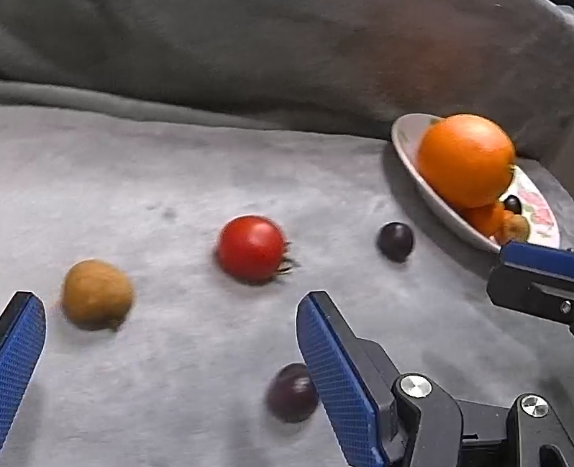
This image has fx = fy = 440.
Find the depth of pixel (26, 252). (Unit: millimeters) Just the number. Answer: 178
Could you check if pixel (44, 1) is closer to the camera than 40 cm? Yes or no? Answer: Yes
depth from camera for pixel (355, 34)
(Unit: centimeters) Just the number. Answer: 29.4
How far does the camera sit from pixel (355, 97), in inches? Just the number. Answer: 13.5
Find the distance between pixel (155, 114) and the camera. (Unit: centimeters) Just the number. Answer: 29.0
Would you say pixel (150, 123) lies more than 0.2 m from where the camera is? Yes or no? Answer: Yes
